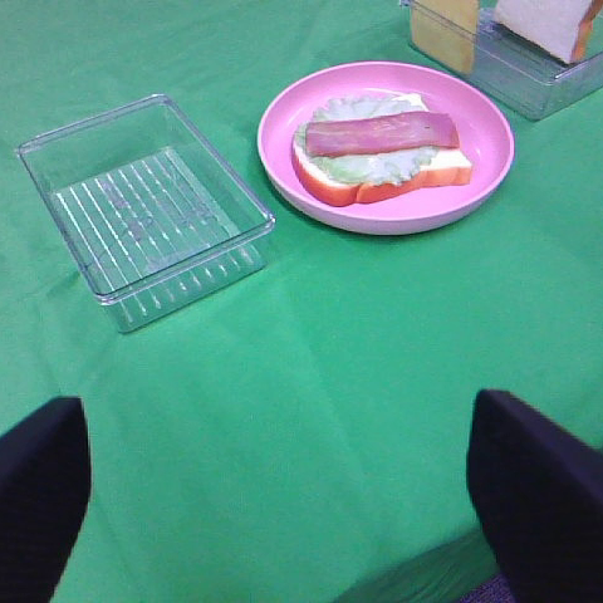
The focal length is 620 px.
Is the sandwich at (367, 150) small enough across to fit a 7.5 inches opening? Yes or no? Yes
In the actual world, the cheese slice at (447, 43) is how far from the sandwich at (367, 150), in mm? I'd say 185 millimeters.
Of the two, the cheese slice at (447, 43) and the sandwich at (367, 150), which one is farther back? The farther one is the cheese slice.
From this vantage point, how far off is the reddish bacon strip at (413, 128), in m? 0.516 meters or so.
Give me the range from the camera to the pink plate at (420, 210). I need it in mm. I'd estimate 498 millimeters.
